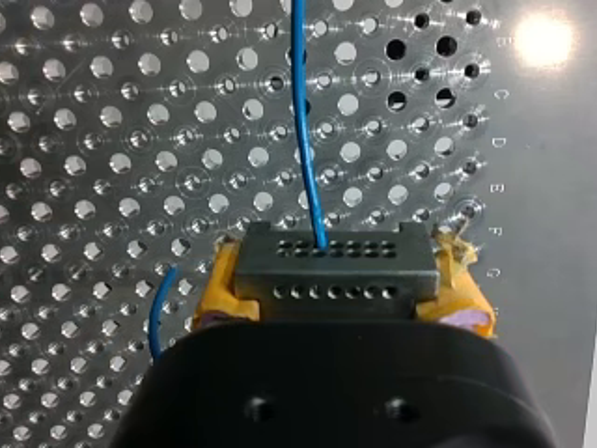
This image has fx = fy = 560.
* **the connector located at 333,267 → the point at 370,88 length (cm):** 13.2
* **camera-to-connector located at 333,267 distance (cm):** 12.2
* **measured distance the point at 219,411 to the point at 387,307 (cm):** 5.7
* **the point at 34,180 camera range (cm):** 25.8
* **the point at 219,411 range from camera (cm):** 7.5
